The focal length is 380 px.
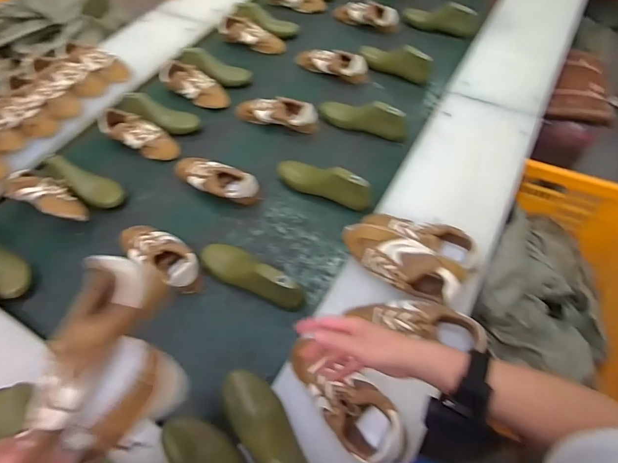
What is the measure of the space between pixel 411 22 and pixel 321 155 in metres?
0.670

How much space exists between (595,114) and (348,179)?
3.055 ft

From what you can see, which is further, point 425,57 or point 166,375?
point 425,57

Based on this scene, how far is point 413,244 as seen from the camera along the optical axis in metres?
0.672

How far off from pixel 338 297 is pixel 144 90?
2.979 ft

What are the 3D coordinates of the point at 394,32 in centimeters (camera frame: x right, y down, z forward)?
(29.4, -68.9, 128.6)

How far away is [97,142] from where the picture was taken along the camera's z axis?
106.0 centimetres

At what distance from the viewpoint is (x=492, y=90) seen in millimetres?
1018

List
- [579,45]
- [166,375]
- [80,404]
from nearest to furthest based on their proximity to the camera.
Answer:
1. [80,404]
2. [166,375]
3. [579,45]

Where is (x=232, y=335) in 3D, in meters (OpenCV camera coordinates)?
(-0.143, 0.195, 0.711)

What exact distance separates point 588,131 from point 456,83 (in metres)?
0.513

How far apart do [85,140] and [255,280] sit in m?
0.705

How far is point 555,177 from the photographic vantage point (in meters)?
1.091

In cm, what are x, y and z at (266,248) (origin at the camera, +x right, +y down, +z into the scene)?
(-9.7, 3.9, 86.6)

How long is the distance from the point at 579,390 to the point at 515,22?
1.222 meters

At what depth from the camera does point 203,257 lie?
801 millimetres

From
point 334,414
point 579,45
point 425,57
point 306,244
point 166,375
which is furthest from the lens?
point 579,45

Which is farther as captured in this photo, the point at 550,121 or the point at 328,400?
the point at 550,121

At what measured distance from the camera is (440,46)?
1227 millimetres

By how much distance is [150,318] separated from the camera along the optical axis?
38.3cm

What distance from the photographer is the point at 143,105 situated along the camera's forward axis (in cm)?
100.4

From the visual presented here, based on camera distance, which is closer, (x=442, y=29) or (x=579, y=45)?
(x=442, y=29)

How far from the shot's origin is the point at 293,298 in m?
0.723
